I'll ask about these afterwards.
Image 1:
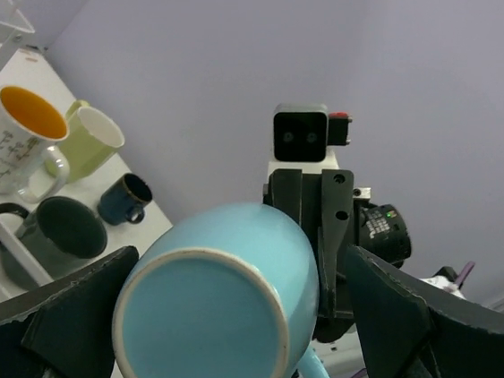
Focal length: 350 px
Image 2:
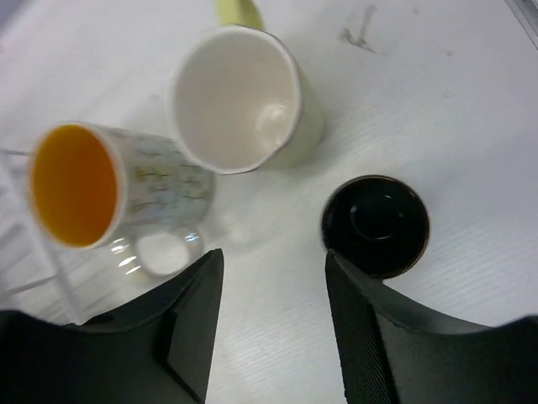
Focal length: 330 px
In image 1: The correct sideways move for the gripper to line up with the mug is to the left.
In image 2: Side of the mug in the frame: left.
